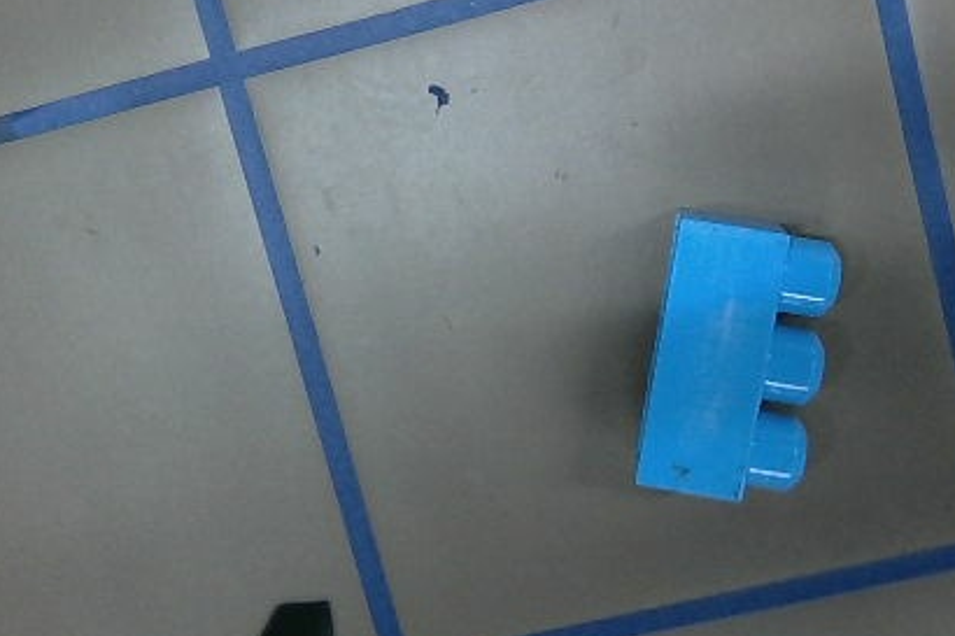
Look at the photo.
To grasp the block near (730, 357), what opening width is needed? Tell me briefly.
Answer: Maybe 2.3 inches.
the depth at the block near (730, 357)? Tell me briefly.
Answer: Around 14.5 inches.
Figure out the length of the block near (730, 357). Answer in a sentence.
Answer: I'd guess 3.8 inches.
